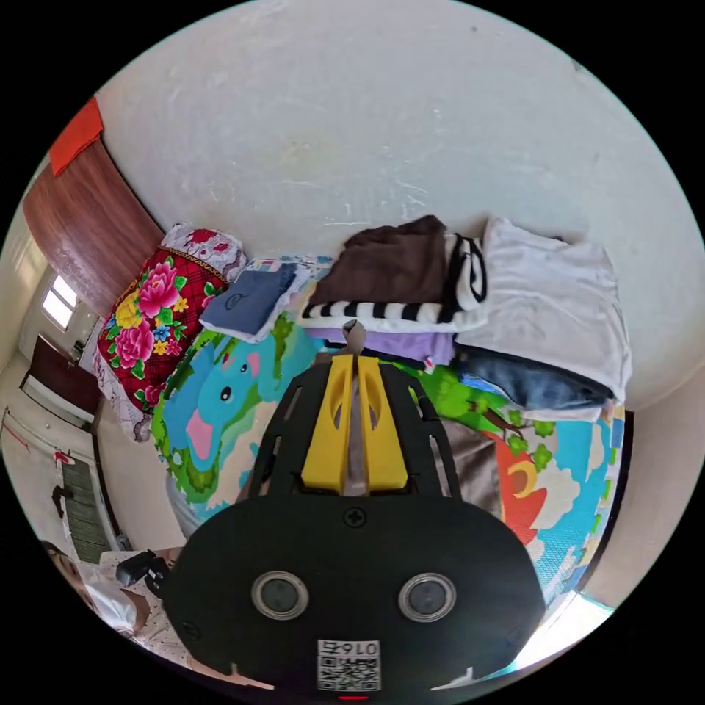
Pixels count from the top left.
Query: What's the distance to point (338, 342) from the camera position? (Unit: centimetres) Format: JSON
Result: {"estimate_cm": 70.7}
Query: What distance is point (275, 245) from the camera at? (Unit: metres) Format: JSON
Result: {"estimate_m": 1.085}
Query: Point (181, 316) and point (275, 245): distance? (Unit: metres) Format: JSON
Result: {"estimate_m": 0.701}
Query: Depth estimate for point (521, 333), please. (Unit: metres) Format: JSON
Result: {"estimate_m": 0.360}
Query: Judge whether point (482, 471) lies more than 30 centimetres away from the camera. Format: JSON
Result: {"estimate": true}
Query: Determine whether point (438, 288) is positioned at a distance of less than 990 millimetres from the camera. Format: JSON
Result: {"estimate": true}
